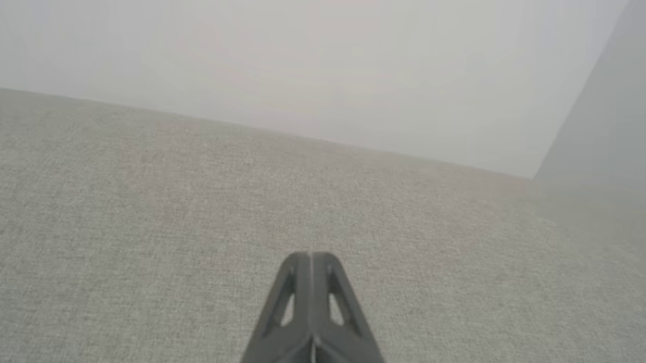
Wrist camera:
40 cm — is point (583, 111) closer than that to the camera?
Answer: No.
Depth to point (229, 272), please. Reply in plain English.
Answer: Estimated at 26.8 cm.
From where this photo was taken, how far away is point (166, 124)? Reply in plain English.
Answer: Looks like 44.1 cm.
